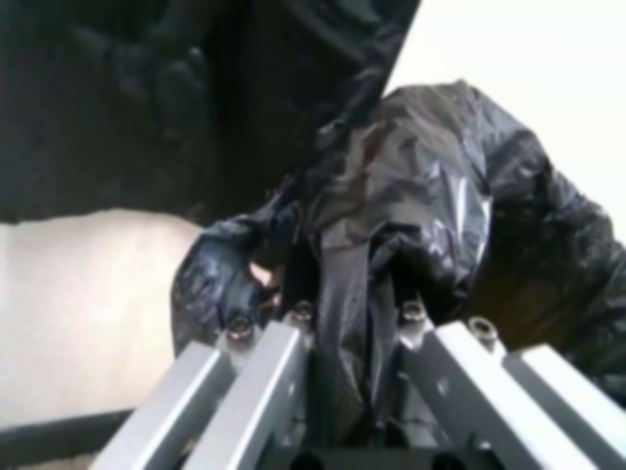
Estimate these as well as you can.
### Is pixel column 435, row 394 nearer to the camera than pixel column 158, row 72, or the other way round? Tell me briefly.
That's pixel column 435, row 394.

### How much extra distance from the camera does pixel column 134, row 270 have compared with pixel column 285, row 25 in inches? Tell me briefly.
Looks like 3.0 inches.

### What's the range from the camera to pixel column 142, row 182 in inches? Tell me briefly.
I'd estimate 11.7 inches.

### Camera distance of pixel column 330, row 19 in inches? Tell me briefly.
11.5 inches or so.

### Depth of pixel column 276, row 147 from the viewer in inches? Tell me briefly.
Looks like 13.0 inches.

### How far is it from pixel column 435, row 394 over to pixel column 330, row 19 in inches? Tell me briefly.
~10.9 inches

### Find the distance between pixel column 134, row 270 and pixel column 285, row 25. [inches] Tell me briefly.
10.2 inches

